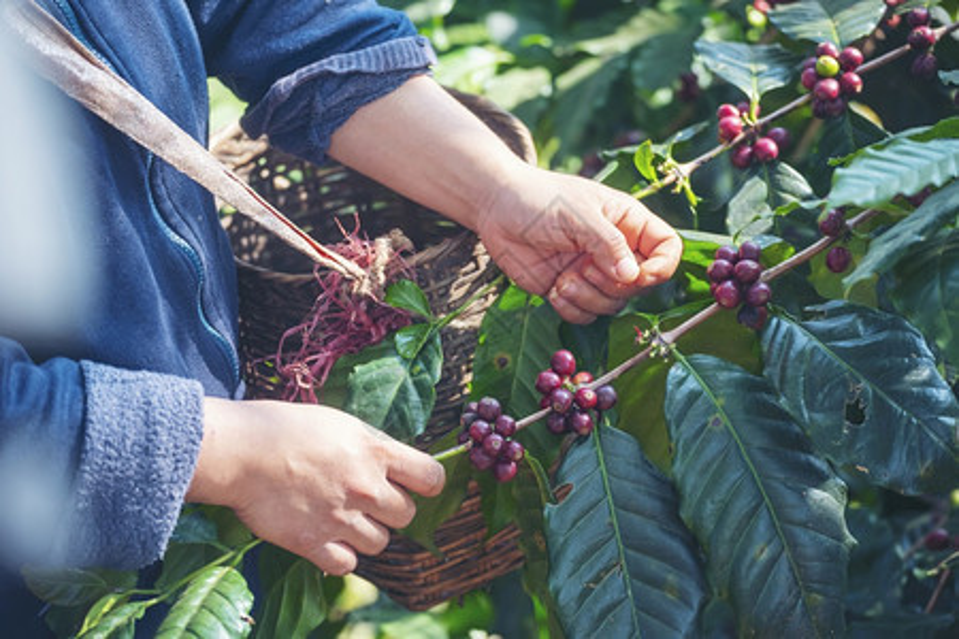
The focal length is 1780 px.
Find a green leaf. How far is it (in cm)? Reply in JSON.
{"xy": [516, 361], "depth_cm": 110.7}
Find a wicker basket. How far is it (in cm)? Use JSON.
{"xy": [446, 292], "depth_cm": 112.1}
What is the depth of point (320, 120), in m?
1.150
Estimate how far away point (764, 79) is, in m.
1.181
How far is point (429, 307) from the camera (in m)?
1.102
